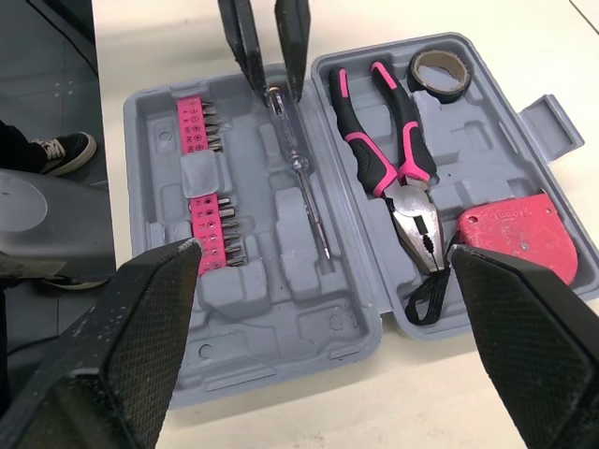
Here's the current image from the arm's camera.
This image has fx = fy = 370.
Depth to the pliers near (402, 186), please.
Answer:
21.6 centimeters.
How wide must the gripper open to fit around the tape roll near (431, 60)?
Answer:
Maybe 4.2 centimeters.
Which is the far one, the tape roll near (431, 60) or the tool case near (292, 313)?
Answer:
I'd go with the tape roll.
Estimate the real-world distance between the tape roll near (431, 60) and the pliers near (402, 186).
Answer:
Around 11.2 centimeters.
